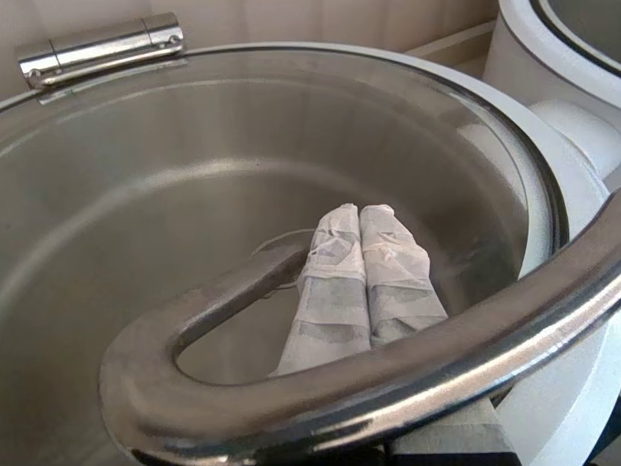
is the camera less than 15 cm away from pixel (583, 96)
True or false?
False.
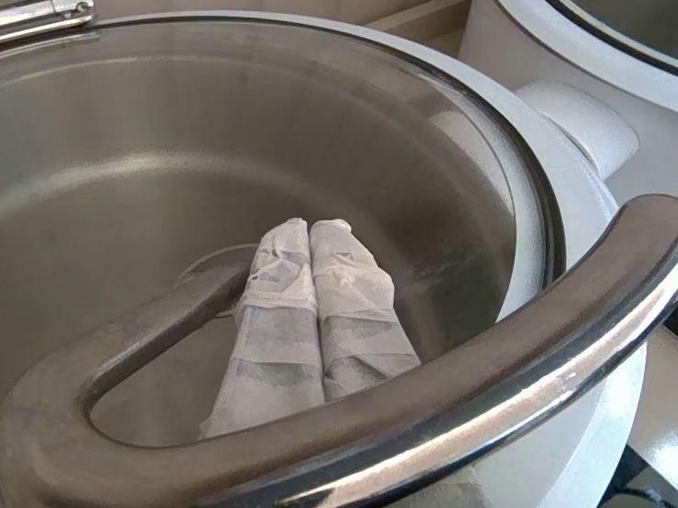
is the camera less than 40 cm away from pixel (45, 120)
True or false?
True.
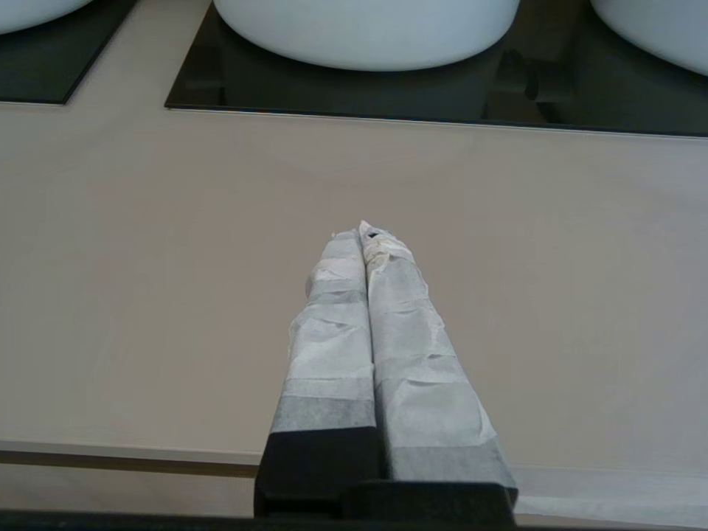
is the camera less than 82 cm away from pixel (77, 88)
True or false?
True.
